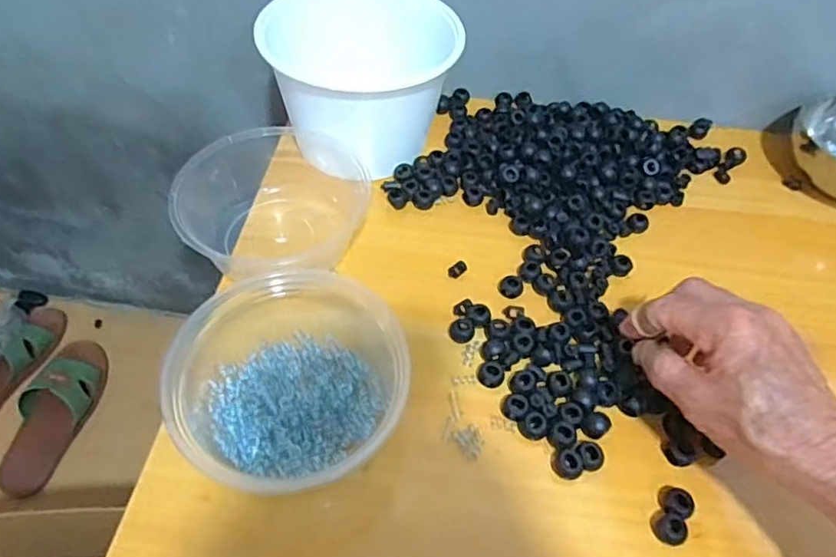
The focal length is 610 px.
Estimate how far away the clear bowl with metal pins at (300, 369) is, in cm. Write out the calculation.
Edge pixels: (159, 382), (411, 382)
True size: about 15.5 cm
Size in pixels = 411 - 159 = 252 px
Depth = focal length * true size / size in pixels = 610 * 15.5 / 252 = 37.5 cm
